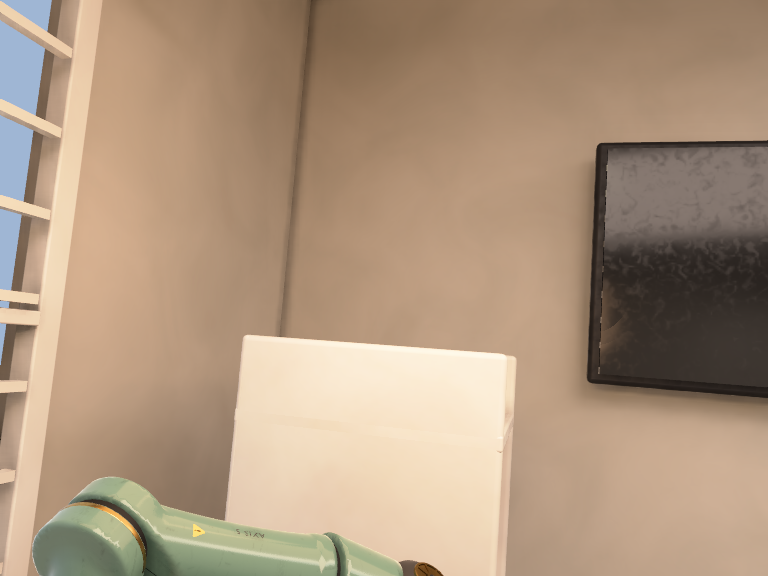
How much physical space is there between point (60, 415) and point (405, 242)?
3.888ft

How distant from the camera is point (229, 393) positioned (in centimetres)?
177.6

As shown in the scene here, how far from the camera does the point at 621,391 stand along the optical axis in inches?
70.83

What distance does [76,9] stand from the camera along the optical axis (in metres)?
1.020

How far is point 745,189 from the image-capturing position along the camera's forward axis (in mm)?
1656

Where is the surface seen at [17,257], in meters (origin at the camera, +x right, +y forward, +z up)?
(-0.637, 1.038, 0.053)

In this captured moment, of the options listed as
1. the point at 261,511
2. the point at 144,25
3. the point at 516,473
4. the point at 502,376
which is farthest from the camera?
the point at 516,473

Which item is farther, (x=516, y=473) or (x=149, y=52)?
(x=516, y=473)

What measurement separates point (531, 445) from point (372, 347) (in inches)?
44.30

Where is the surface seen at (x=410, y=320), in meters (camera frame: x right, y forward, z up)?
(0.088, 1.986, -0.108)

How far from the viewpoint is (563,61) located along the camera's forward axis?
196.0cm

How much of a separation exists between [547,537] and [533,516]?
0.071 m

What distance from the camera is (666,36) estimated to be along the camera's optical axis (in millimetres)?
1888

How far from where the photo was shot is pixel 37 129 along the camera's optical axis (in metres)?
0.938

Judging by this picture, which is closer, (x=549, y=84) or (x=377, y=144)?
(x=549, y=84)

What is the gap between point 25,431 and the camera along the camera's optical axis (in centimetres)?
95.1

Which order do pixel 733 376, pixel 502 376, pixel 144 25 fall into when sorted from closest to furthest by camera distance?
pixel 502 376 < pixel 144 25 < pixel 733 376

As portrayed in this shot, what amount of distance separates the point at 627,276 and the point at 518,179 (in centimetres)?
47.9

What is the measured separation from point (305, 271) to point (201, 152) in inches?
25.23

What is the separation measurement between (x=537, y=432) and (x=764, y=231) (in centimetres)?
85.2

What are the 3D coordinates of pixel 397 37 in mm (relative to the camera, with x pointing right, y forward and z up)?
(48, 2118, 888)

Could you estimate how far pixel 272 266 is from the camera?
2.016m
